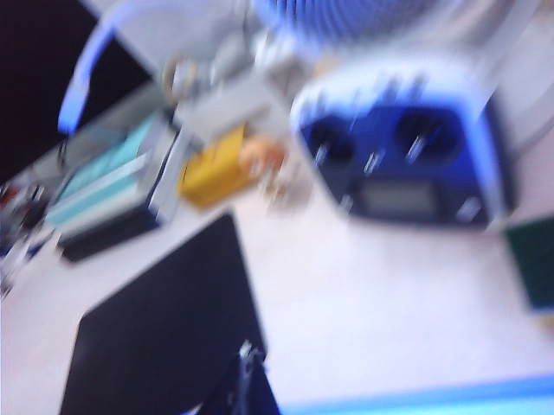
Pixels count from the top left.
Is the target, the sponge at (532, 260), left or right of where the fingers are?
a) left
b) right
b

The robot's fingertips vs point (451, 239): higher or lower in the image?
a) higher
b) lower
b

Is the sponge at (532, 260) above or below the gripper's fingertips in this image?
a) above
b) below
a

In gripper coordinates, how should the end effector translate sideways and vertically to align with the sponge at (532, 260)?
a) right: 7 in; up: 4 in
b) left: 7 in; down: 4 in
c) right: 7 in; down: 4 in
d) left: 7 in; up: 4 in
c

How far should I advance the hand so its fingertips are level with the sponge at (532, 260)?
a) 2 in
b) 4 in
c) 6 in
c

